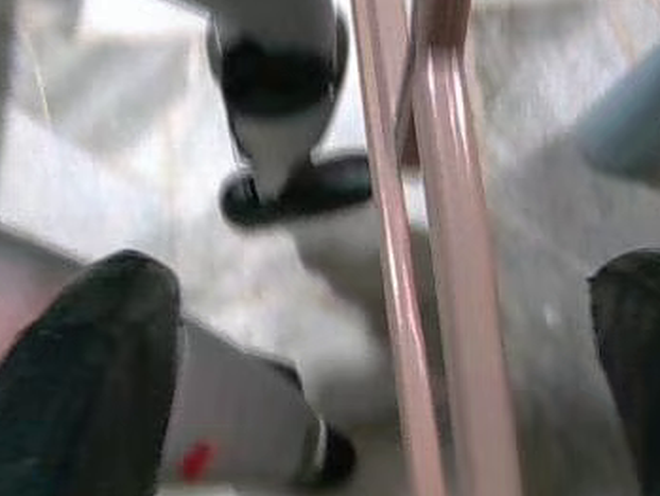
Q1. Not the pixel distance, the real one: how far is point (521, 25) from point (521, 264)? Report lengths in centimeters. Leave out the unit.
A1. 27.7

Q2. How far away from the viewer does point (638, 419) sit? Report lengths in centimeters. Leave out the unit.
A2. 9.1

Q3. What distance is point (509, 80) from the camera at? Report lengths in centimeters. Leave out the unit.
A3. 84.1

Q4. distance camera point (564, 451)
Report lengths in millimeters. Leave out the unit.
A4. 744

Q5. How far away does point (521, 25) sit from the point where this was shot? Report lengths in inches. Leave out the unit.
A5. 33.8

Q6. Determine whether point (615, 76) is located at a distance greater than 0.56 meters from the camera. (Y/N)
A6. Y

